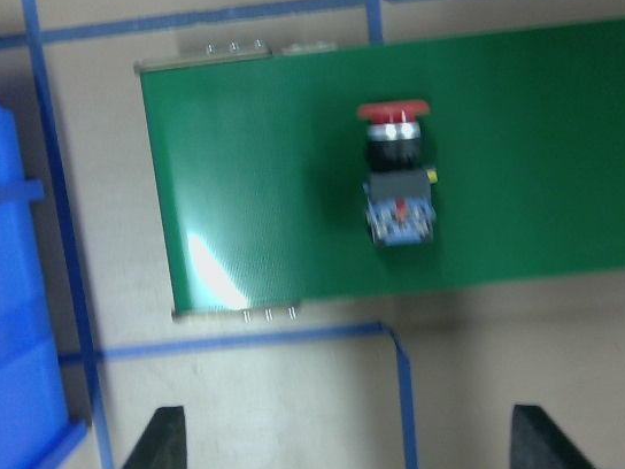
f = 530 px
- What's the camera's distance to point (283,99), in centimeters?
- 35.6 cm
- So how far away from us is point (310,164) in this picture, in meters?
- 0.358 m
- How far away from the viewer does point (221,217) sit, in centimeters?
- 36.1 cm
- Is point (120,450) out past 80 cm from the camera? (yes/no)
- No
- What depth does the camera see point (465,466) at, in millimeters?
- 497 mm
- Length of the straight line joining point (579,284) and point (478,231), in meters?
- 0.164 m
